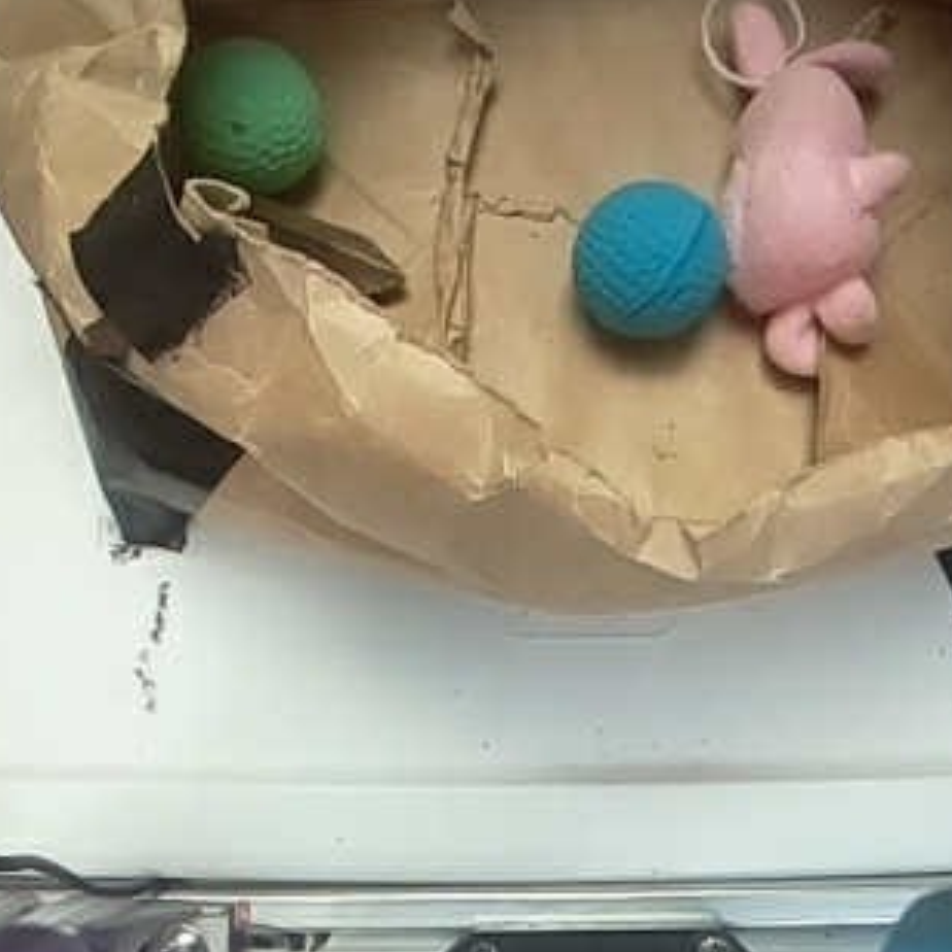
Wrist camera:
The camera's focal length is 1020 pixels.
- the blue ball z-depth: 10 inches
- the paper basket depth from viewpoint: 6 inches
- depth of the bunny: 10 inches
